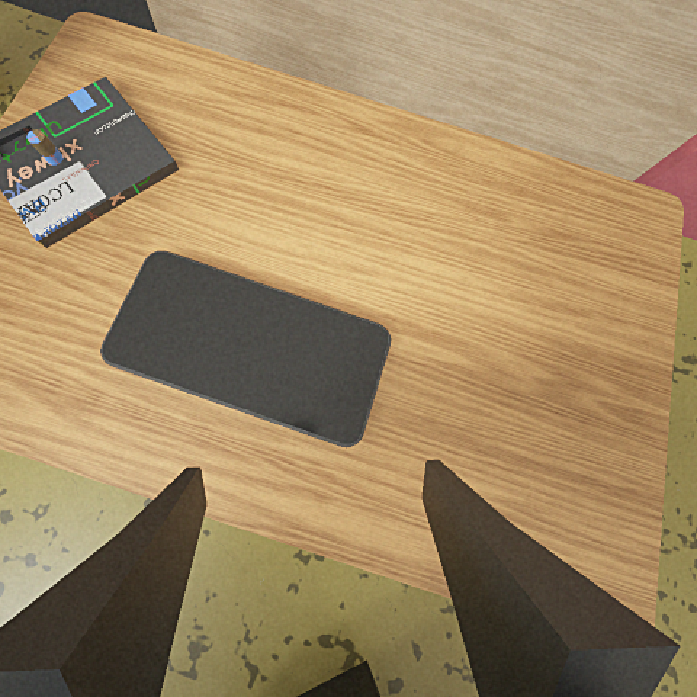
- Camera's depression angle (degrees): 74
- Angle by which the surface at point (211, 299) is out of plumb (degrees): 90
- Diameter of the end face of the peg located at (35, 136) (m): 0.01
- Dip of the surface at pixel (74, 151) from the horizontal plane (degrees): 0
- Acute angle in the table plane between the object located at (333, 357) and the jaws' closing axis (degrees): 20
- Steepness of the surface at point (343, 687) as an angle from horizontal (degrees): 90
